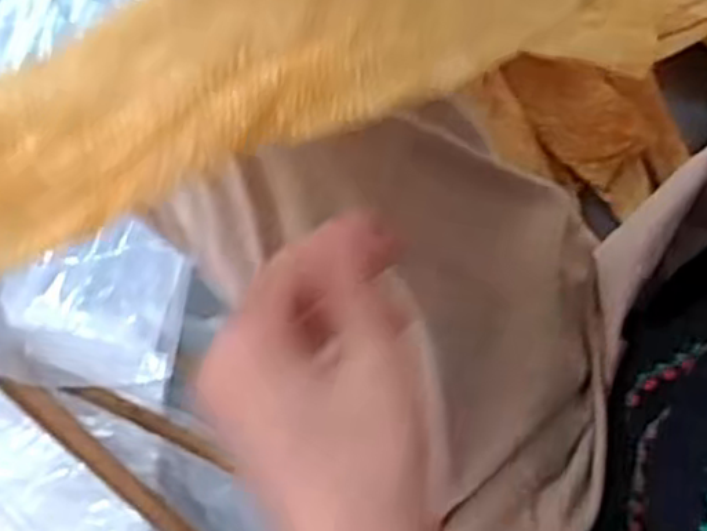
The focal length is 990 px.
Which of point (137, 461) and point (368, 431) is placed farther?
point (137, 461)

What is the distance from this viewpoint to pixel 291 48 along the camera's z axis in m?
0.304

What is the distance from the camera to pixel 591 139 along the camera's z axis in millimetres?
779

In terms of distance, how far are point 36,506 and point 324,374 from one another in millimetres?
523

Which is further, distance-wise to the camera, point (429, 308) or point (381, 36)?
point (429, 308)

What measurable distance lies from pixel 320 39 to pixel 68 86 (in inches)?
3.36

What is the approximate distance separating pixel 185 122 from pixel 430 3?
0.085 meters

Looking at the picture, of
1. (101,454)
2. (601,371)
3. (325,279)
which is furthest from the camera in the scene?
(101,454)

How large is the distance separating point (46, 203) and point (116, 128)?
0.032 metres

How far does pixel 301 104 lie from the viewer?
1.002 feet

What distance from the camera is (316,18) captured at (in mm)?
307

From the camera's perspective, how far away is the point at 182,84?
0.309 m

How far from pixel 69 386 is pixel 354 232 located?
45.5 centimetres

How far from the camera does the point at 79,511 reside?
75.7cm

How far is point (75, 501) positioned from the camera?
76.1 centimetres

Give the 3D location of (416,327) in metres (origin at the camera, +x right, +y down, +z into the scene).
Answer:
(0.024, 0.024, 0.385)

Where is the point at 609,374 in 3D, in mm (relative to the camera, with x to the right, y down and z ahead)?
(111, 47, 432)

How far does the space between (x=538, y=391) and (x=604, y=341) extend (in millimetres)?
36

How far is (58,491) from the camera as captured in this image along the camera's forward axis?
0.762 m

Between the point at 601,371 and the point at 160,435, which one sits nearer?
the point at 601,371

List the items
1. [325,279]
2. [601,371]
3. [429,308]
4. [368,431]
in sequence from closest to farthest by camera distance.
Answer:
[368,431], [325,279], [429,308], [601,371]

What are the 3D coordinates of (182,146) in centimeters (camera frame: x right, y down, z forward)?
(-5.3, -3.7, 30.7)

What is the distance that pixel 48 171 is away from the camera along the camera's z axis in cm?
31.4
